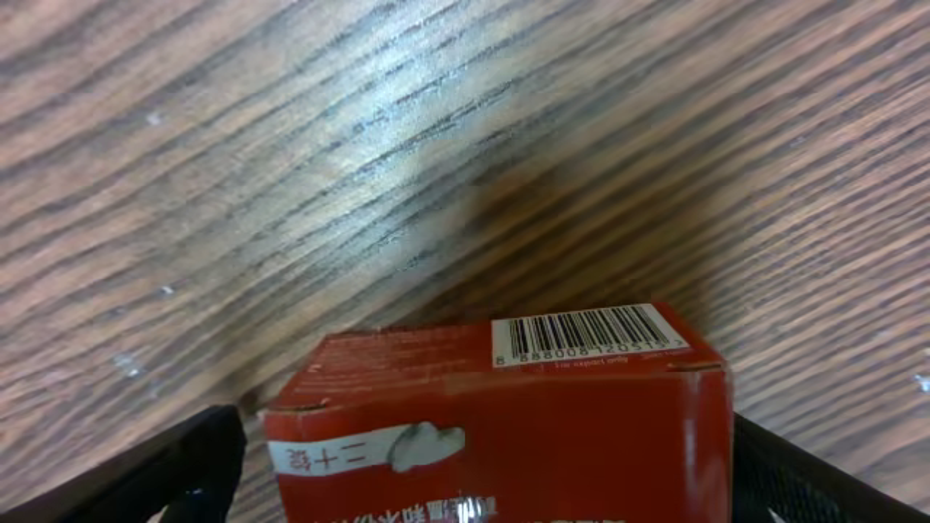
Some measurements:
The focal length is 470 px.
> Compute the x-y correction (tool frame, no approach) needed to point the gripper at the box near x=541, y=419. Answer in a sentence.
In the plane perpendicular to the gripper's axis, the tool must move to align with the box by 1.2 centimeters right and 2.0 centimeters up.
